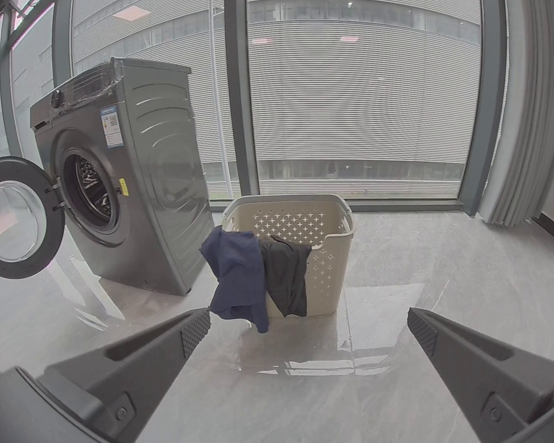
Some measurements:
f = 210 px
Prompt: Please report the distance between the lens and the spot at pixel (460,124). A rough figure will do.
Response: Roughly 95 cm

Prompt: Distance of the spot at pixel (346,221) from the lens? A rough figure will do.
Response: Roughly 62 cm

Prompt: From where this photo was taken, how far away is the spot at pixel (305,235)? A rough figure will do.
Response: Roughly 80 cm

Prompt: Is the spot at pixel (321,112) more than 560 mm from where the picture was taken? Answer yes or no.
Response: Yes

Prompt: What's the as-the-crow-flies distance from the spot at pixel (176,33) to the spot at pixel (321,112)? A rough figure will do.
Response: Roughly 100 cm

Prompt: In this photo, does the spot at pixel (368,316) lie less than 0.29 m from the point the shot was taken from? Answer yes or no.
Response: No

